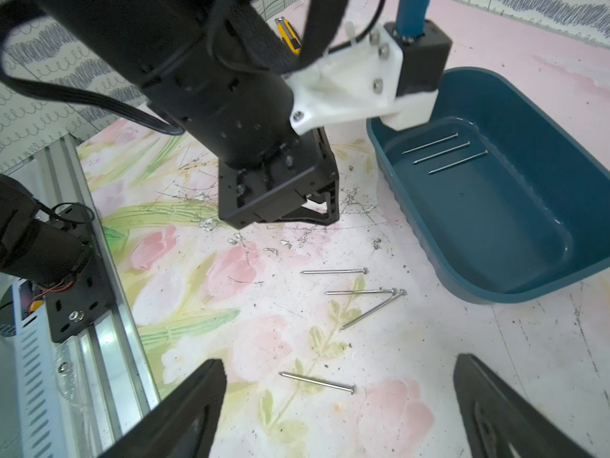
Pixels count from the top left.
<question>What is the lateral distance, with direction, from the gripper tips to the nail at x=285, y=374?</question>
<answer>Left 51 mm.</answer>
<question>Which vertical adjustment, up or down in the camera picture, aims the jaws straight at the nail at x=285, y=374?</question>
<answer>Down.</answer>
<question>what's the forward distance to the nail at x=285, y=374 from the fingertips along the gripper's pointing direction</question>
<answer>~100 mm.</answer>
